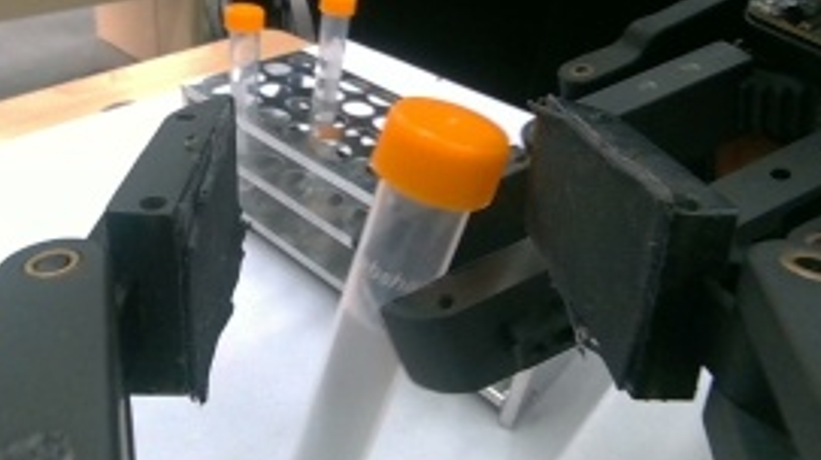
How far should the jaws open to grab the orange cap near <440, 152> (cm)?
2.0 cm.
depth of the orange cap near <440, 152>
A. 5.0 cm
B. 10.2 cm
B
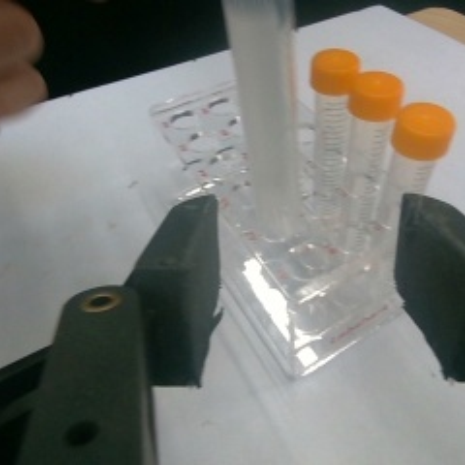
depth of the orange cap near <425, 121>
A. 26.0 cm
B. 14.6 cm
B
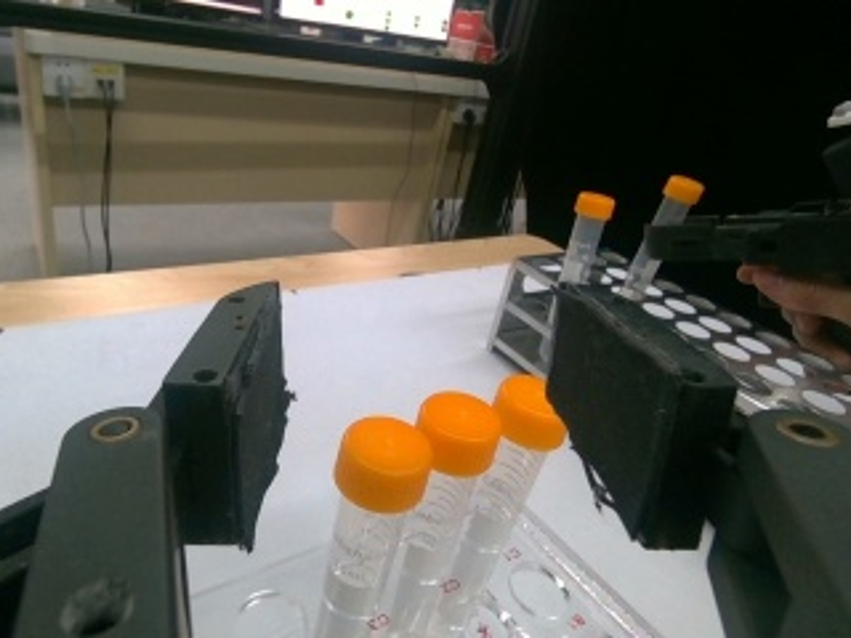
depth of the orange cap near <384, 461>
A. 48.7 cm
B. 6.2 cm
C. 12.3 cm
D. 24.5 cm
C
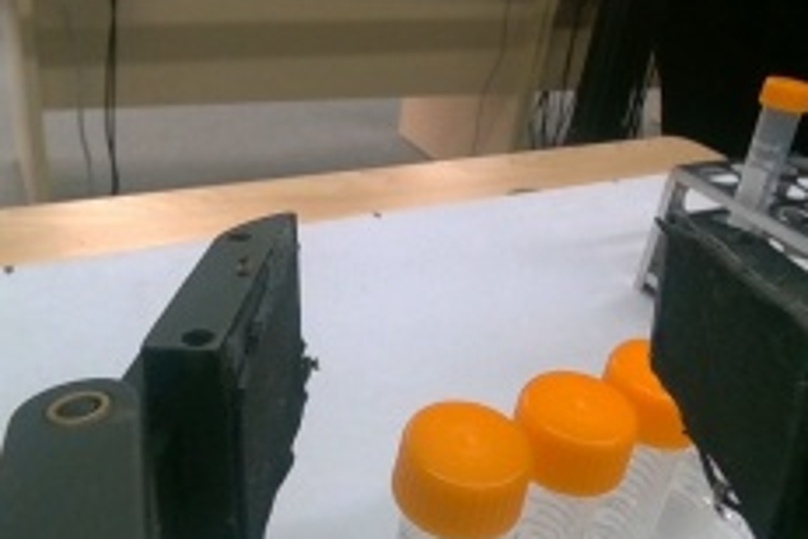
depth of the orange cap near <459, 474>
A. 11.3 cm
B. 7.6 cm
A
